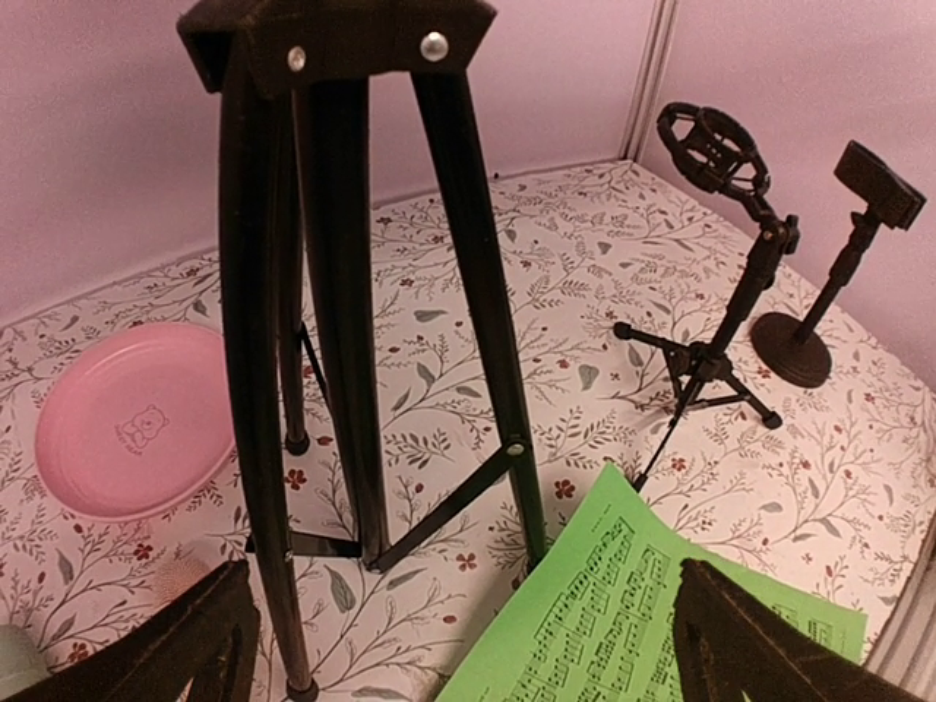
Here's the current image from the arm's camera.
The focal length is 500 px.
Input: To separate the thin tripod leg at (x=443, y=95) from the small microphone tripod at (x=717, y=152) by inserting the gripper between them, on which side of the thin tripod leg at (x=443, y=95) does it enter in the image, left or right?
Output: Right
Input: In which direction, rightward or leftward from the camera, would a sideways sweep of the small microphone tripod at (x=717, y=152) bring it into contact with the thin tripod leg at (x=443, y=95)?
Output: Leftward
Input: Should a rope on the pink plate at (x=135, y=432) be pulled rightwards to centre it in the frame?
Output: Yes
